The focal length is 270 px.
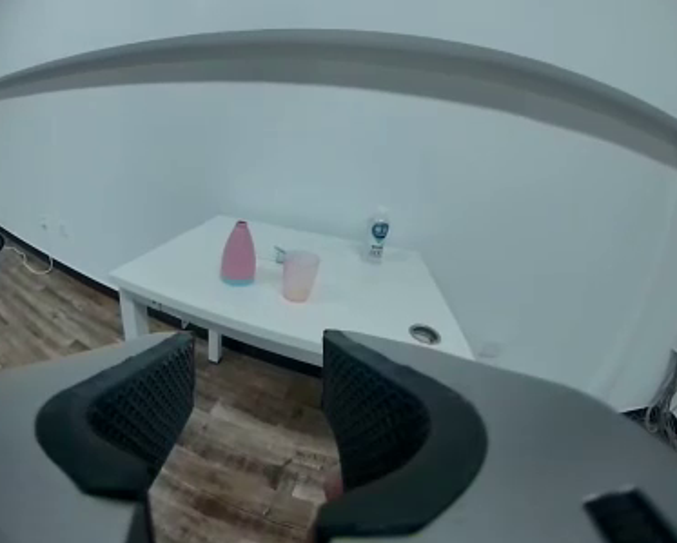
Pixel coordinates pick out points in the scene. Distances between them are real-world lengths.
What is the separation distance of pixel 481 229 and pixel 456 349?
653 mm

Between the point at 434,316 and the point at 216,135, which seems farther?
the point at 216,135

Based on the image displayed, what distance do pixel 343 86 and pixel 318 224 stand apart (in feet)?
1.78

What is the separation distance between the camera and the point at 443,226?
3.487ft

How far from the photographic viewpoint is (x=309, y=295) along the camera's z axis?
0.62 metres

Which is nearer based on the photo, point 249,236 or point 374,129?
point 249,236

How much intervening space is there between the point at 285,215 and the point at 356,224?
11.32 inches

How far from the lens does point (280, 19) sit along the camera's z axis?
66.5 cm

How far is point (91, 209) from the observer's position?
1.21m

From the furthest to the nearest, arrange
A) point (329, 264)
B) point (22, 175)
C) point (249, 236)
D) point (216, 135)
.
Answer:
point (22, 175) > point (216, 135) > point (329, 264) > point (249, 236)

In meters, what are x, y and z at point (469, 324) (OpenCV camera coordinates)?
(0.561, 0.235, 1.223)

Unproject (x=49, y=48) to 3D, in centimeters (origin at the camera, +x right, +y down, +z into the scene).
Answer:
(-158.6, -121.2, 65.4)

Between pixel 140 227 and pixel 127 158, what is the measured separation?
387mm

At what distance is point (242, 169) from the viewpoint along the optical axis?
1033 mm

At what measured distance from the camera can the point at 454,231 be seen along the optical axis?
1.07 metres

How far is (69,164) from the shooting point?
1.09m

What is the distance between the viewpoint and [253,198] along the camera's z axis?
1081 mm

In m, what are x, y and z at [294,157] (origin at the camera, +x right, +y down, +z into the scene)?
(-0.156, -0.440, 0.998)

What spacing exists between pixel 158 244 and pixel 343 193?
0.99 m

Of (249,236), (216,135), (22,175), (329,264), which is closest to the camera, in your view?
(249,236)

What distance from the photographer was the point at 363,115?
0.92 metres

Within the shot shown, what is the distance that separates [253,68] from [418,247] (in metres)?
0.97
